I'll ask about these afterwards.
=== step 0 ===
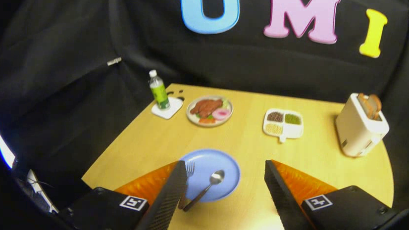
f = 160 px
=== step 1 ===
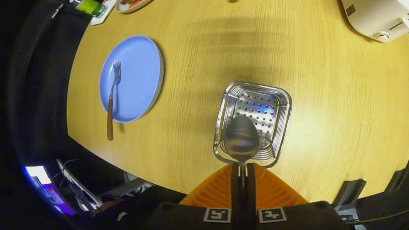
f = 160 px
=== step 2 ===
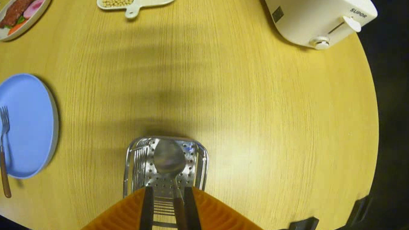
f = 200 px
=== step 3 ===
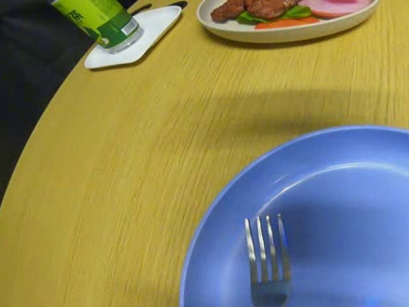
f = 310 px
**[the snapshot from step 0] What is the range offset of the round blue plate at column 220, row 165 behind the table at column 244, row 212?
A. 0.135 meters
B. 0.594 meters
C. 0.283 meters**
A

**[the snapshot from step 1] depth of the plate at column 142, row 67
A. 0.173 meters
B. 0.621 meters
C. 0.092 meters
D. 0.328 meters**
D

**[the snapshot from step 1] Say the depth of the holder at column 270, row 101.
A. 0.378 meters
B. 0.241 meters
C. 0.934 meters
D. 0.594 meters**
B

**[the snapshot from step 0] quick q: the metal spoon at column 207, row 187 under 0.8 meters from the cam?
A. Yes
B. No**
A

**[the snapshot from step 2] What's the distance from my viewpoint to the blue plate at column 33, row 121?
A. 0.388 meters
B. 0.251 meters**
B

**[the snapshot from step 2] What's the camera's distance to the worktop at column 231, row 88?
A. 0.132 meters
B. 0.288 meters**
B

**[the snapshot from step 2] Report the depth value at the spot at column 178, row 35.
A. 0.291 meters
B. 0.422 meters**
A

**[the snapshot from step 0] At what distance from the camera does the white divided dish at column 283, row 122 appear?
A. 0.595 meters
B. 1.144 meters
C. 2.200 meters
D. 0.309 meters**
A

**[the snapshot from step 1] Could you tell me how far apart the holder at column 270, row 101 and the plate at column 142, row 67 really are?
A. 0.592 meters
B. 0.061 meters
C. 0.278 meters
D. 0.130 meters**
C

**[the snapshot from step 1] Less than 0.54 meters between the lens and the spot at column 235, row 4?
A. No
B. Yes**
B

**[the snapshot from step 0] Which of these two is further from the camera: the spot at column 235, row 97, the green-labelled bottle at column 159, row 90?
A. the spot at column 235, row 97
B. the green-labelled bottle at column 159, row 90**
A

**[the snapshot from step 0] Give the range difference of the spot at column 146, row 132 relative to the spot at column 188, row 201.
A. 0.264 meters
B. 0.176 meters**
A

